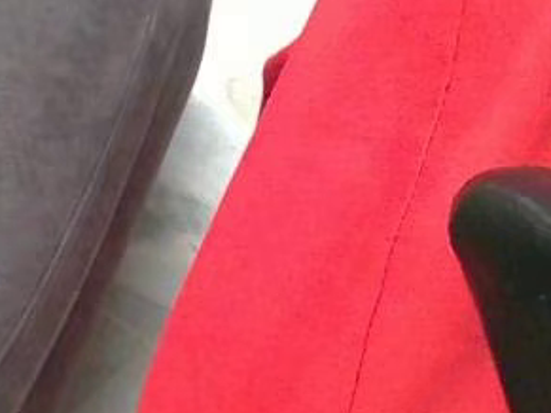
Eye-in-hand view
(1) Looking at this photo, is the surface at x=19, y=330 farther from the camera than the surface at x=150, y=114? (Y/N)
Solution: N
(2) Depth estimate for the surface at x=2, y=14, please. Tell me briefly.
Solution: Maybe 470 mm.
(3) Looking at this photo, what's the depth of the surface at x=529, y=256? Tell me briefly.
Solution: 90 mm or so.
